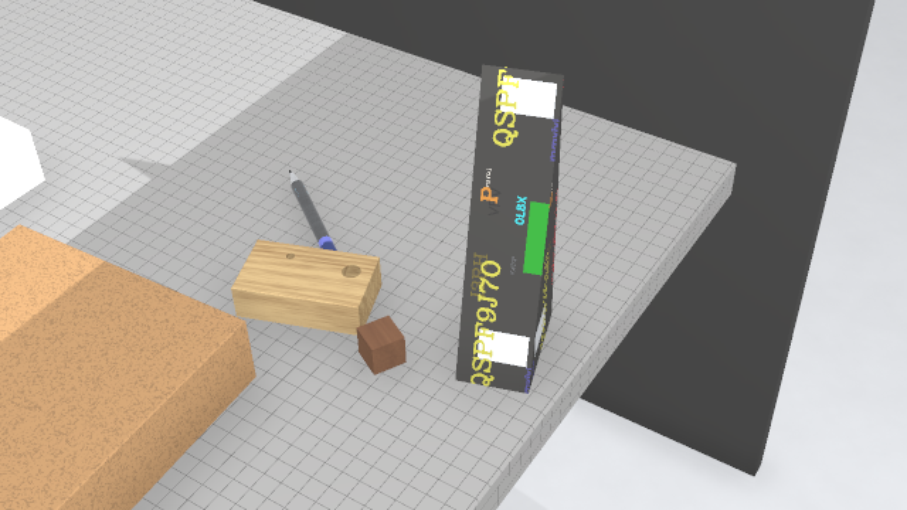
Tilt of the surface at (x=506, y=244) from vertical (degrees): 21
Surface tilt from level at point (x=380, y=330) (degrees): 0
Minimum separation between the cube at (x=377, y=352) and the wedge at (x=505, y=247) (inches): 1.2
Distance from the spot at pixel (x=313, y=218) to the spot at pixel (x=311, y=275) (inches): 2.8
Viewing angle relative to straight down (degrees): 48
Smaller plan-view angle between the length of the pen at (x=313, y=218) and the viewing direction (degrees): 21
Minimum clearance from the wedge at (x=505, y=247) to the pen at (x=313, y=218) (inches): 3.9
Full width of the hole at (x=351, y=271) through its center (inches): 0.4
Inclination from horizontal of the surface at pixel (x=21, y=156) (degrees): 90
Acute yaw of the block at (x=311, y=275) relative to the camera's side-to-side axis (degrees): 13
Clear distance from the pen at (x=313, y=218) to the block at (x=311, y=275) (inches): 0.5
